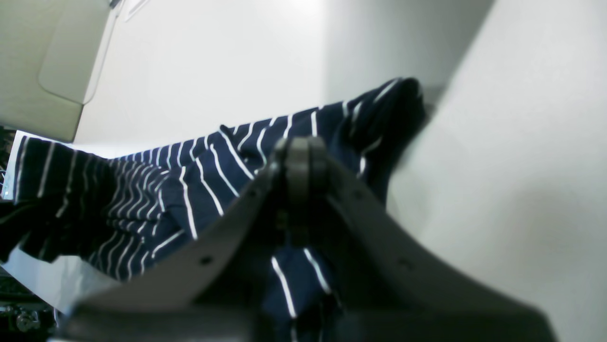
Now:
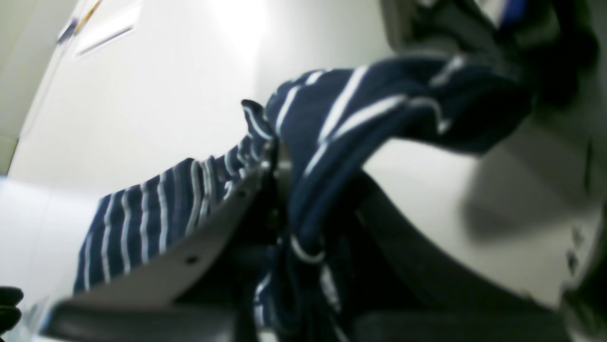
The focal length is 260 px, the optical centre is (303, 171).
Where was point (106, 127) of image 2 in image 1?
[159, 71]
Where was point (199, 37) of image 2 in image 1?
out of view
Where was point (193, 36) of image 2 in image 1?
out of view
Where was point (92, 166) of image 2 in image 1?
[148, 112]
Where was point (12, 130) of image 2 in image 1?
[77, 97]
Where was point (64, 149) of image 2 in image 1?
[122, 102]
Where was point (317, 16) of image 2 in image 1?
out of view
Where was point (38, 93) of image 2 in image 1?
[97, 60]
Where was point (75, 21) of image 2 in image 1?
out of view
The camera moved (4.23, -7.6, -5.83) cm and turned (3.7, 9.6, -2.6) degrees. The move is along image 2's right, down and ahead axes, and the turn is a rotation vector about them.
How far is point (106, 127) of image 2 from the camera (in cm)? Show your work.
In image 1: (159, 71)
Lens distortion: small
Corrected for the turn = (159, 71) rotated by (-3.7, -9.6, 2.6) degrees = (105, 72)
Parallax in y = 72 − 127 = -55 px
Pixels from centre = 72 − 171 = -99 px
Depth = (focal length × move down − pixels from centre × move ahead) / parallax = (260 × (-7.6) − (-99) × (-5.83)) / (-55) = (-1976 − 577.17) / (-55) = -2553.17 / (-55) = 46.4 cm
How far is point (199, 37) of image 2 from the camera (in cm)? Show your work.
In image 1: out of view, so can't triangulate
Estimated depth ≈ 42.8 cm
